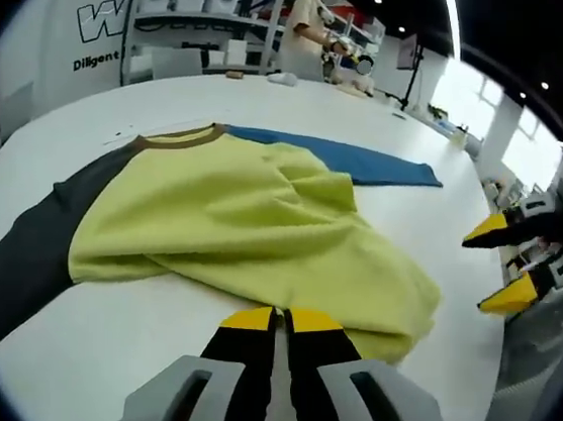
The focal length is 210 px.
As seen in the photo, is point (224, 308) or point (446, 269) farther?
point (446, 269)

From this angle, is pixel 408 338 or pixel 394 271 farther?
pixel 394 271

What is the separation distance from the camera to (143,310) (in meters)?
0.103

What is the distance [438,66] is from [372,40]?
1.752 meters

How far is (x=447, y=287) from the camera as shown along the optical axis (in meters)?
0.162

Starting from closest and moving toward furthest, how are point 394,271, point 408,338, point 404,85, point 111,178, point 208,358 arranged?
point 208,358
point 408,338
point 394,271
point 111,178
point 404,85

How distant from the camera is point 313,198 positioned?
206 mm

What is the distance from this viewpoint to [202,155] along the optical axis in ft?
0.720

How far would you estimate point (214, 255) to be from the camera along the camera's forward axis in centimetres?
13.8

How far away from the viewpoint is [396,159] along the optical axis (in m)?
0.392

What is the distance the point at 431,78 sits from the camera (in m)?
3.331

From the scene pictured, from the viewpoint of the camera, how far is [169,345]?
0.092m

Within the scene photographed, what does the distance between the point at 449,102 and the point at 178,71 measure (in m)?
5.059

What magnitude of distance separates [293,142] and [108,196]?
0.849 feet

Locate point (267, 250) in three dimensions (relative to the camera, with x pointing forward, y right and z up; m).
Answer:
(0.143, -0.010, -0.027)

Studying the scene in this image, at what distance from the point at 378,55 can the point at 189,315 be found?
5.768m

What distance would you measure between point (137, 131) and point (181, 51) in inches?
63.45

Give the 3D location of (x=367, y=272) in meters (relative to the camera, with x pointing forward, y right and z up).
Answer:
(0.135, 0.059, -0.042)

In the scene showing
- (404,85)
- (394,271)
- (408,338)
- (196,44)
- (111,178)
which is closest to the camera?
(408,338)

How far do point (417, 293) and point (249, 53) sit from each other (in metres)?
2.851

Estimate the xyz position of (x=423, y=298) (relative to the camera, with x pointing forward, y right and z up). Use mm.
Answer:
(124, 105, -65)

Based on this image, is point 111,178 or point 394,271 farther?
point 111,178

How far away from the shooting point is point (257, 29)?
2053mm
